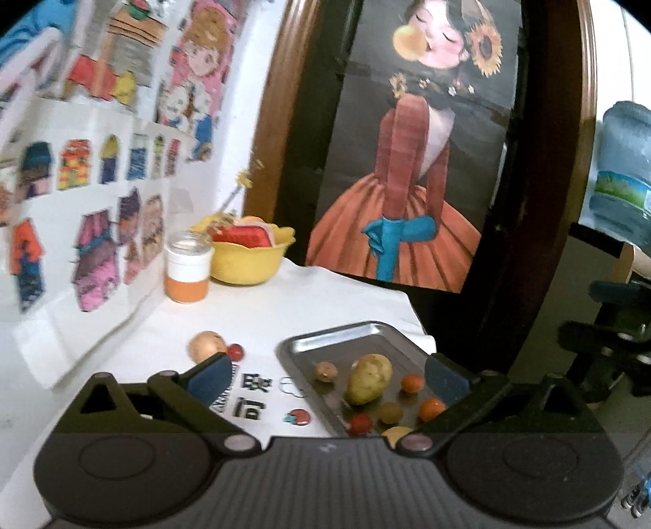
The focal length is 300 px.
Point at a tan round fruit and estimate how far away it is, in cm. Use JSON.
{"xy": [391, 412], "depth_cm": 32.2}
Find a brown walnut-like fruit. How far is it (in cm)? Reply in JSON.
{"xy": [326, 371], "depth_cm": 37.1}
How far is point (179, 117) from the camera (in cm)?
38.2
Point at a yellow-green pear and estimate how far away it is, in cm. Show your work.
Position in the image: (368, 379)
Edges: (361, 405), (377, 353)
Span in the image = sqrt((377 - 361)**2 + (405 - 353)**2) = 54 px
Actual span ~ 6.7 cm
Depth = focal length * actual span / span in the image = 300 * 6.7 / 54 = 37.2 cm
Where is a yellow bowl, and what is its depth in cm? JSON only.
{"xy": [252, 261], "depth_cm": 53.9}
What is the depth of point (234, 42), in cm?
45.5
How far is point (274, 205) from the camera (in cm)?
70.2
